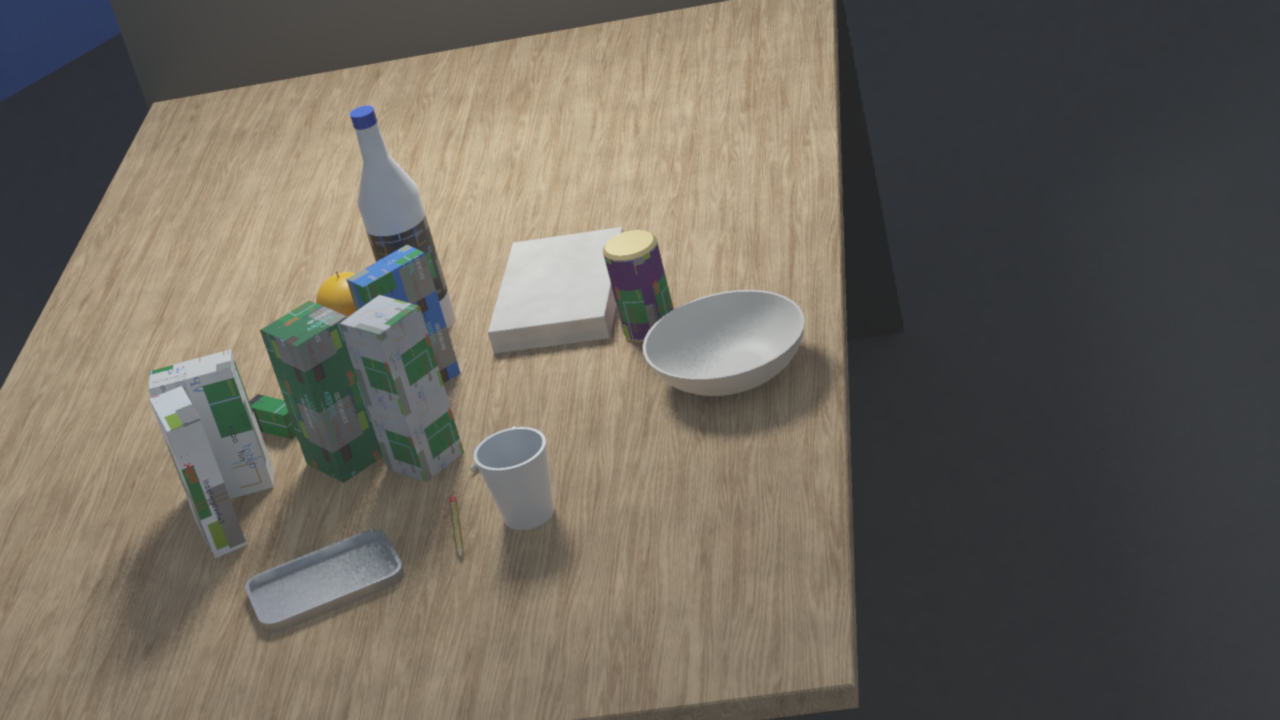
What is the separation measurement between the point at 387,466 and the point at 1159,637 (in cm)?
111.0

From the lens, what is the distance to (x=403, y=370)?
2584mm

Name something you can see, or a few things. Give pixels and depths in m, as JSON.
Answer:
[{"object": "box", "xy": [554, 293], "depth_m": 2.888}]

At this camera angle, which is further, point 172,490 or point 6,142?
point 6,142

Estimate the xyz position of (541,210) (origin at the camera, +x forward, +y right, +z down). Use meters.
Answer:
(3.159, -0.133, -0.201)

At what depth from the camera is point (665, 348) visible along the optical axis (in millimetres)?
2727

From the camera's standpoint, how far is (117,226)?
340.7cm

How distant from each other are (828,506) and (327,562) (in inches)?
21.66

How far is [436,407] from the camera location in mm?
2634

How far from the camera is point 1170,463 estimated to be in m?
3.458

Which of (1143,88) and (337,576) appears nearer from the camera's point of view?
(337,576)

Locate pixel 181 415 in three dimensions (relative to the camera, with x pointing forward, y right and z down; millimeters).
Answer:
(2544, -497, 60)

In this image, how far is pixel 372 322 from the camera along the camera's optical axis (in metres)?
2.572

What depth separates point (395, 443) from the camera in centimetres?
264.5

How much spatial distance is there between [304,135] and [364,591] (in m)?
1.229

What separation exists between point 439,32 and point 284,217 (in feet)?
1.706

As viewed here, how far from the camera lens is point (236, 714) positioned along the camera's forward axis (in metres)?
2.358

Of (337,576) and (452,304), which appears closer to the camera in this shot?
(337,576)
